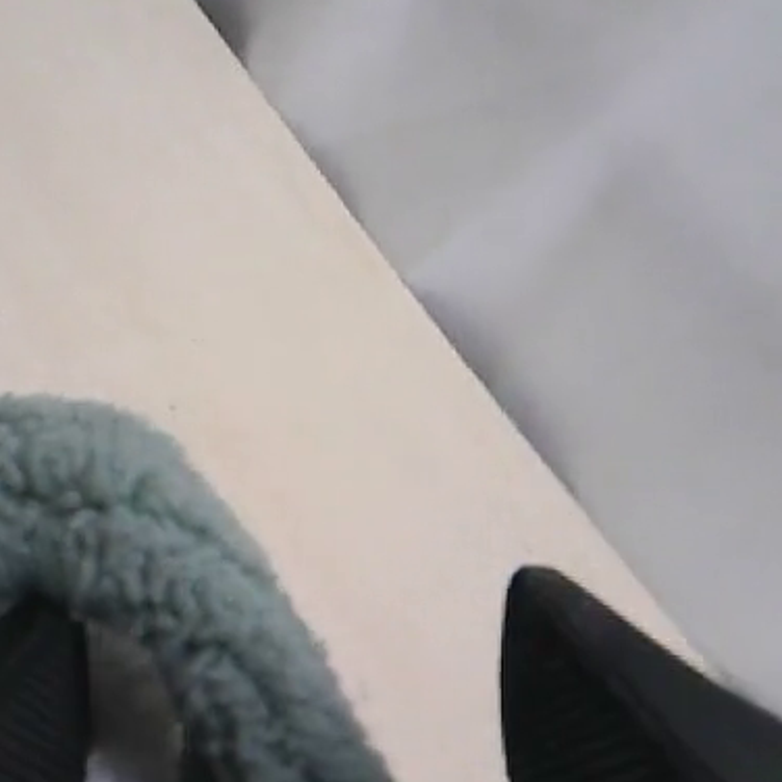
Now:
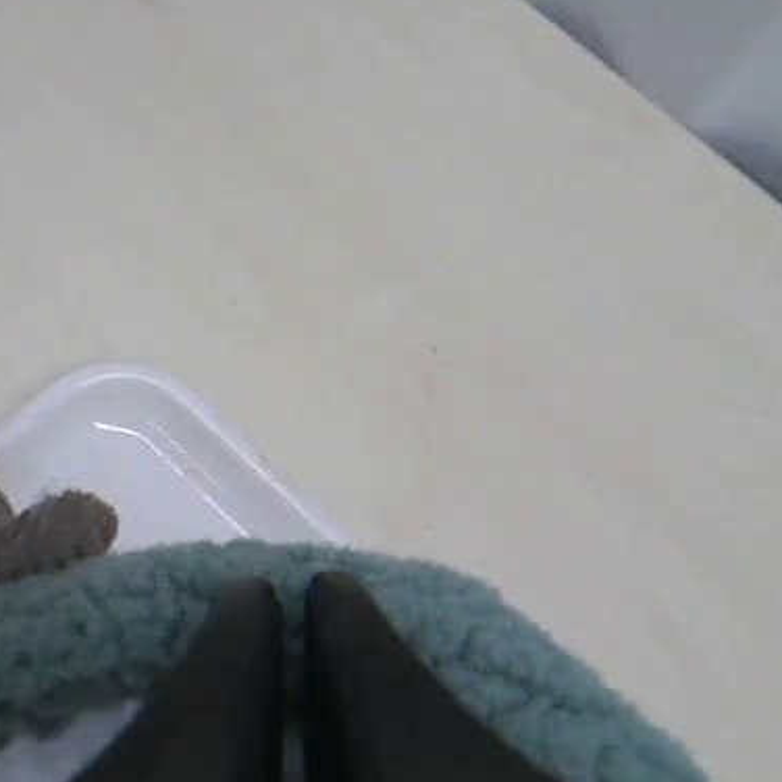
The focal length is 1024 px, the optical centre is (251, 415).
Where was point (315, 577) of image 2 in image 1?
on the gripper
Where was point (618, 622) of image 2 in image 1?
hidden
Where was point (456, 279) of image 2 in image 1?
[202, 348]
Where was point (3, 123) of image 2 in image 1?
out of view
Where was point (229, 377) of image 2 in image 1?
out of view
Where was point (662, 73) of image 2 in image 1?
[392, 230]
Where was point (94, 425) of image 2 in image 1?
out of view
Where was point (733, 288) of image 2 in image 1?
[419, 415]
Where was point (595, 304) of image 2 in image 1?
[312, 400]
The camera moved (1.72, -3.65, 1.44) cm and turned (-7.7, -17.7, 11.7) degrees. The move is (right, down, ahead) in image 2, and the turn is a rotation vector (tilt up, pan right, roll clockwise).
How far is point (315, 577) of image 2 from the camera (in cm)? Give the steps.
Match in image 1: it moves with the camera, so can't triangulate
Depth ~ 11.8 cm
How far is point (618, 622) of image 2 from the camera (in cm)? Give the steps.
Match in image 1: hidden, so can't triangulate
Depth ~ 31.1 cm
